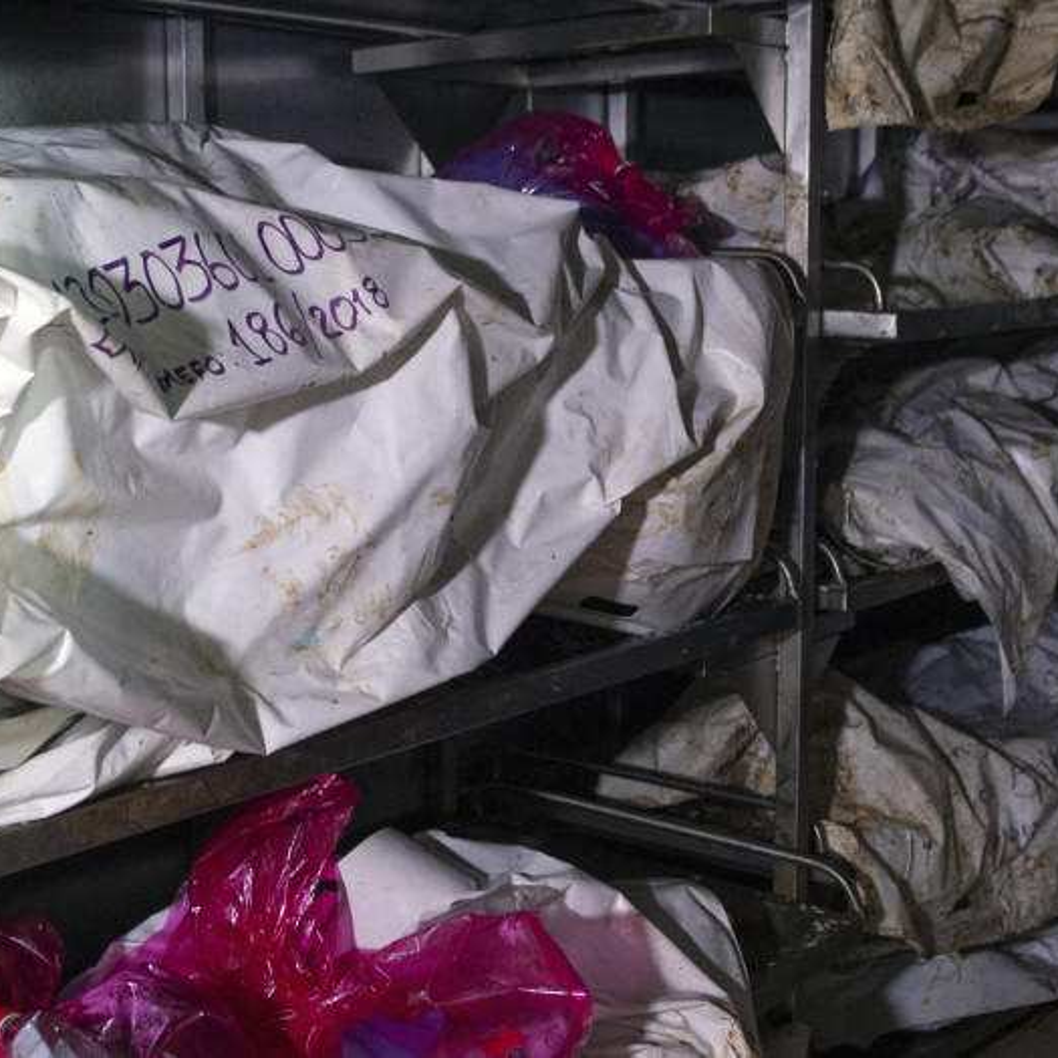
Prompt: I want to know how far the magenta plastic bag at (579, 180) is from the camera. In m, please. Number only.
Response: 2.76

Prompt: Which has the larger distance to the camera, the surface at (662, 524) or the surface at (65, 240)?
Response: surface at (662, 524)

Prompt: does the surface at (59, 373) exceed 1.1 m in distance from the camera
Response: yep

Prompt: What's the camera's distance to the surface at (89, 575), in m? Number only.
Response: 2.04

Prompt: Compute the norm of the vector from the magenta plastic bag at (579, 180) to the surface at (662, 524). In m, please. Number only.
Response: 0.48

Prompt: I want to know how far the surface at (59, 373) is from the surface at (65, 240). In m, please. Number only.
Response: 0.16

